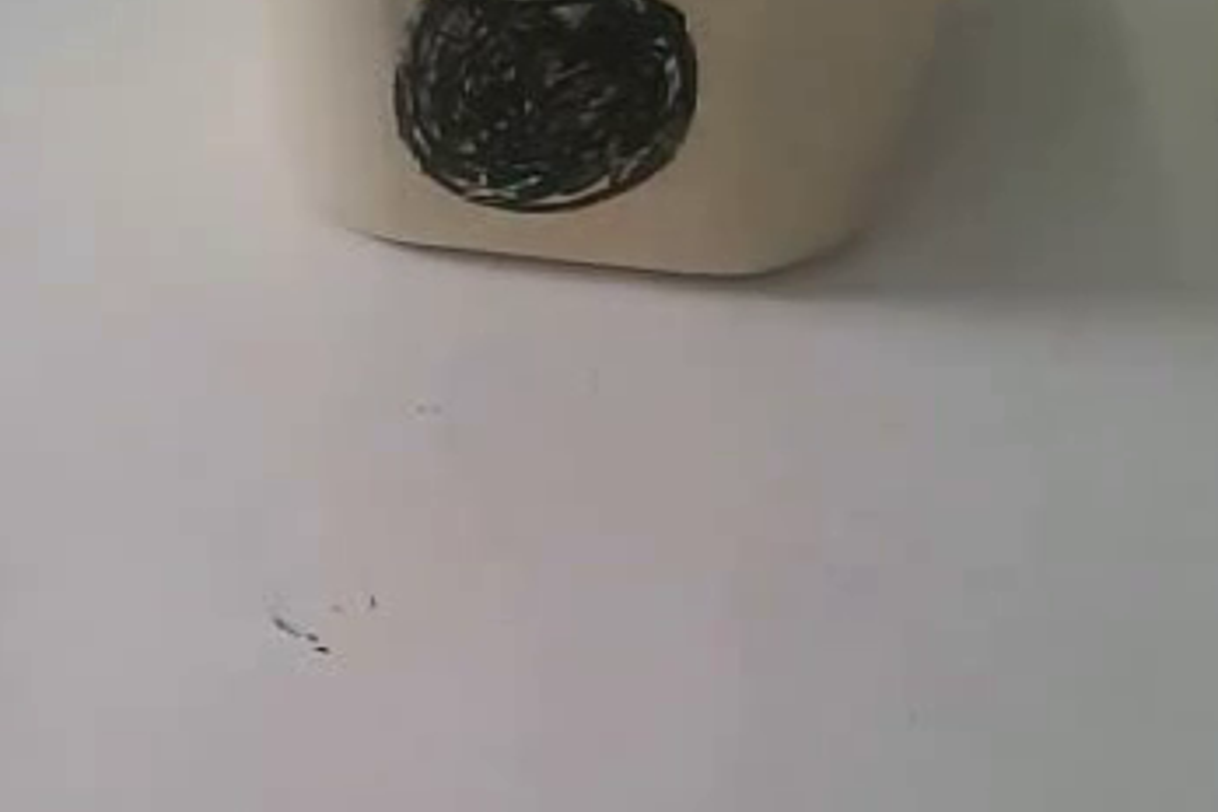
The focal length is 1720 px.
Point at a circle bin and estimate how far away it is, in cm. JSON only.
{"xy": [589, 22], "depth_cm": 36.8}
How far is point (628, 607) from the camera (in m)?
0.340
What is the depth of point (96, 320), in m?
0.411
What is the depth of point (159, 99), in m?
0.492
